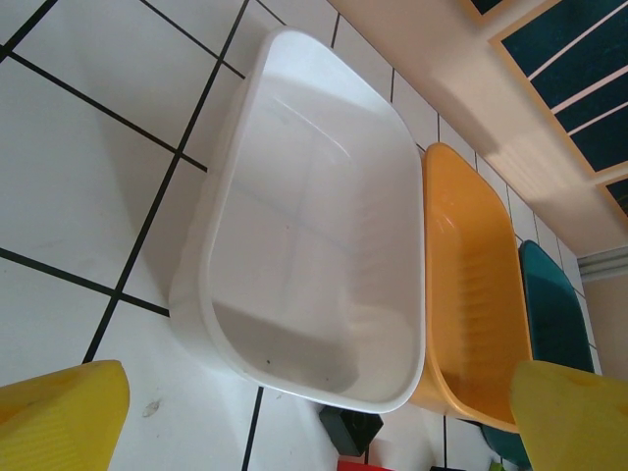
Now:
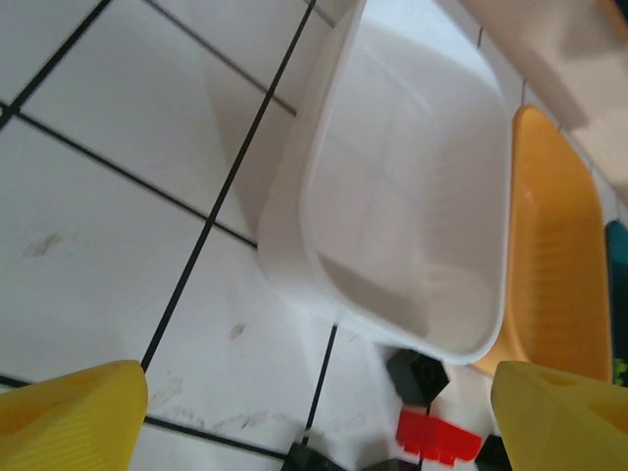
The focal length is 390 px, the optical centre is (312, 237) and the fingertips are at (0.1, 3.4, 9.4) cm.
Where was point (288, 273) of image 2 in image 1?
[199, 344]
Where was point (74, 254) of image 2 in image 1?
out of view
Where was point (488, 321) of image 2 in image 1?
[411, 360]
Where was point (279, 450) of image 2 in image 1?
out of view
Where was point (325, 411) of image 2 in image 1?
out of view
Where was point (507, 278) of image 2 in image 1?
[427, 315]
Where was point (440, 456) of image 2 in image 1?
out of view
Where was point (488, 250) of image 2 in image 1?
[408, 289]
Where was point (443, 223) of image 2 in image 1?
[367, 263]
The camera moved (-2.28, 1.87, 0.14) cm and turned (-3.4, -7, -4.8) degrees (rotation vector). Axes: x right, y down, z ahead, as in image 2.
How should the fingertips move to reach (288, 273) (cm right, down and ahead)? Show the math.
In image 1: (199, 344)
Lens distortion: small
Corrected for the turn = (199, 344) rotated by (3.4, 7, 4.8) degrees = (243, 309)
Disparity in x = 243 - 288 = -45 px
Pixels from centre = 243 - 312 = -69 px
Depth = (focal length * move right - pixels from centre * move ahead) / disparity = (390 * (-2.28) - (-69) * 0.14) / (-45) = (-889.2 - (-9.66)) / (-45) = -879.54 / (-45) = 19.5 cm
Right of the camera = (x - centre x) * depth / focal length = (288 - 312) * 19.5 / 390 = -1.2 cm
Down from the camera = (y - centre y) * depth / focal length = (273 - 237) * 19.5 / 390 = 1.8 cm
Offset = (right, down, depth) - fingertips = (-1.2, 1.8, 19.5) - (0.1, 3.4, 9.4) = (-1.3, -1.6, 10.1) cm
Is that point where the fingertips would close? no
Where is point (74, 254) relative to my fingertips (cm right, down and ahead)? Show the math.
In image 1: out of view, so can't triangulate
Depth by eye ≈ 17.1 cm
Right of the camera ≈ -10.6 cm
Down from the camera ≈ 0.7 cm
Offset = (right, down, depth) - fingertips = (-10.6, 0.7, 17.1) - (0.1, 3.4, 9.4) = (-10.7, -2.7, 7.7) cm
Is that point where the fingertips would close? no
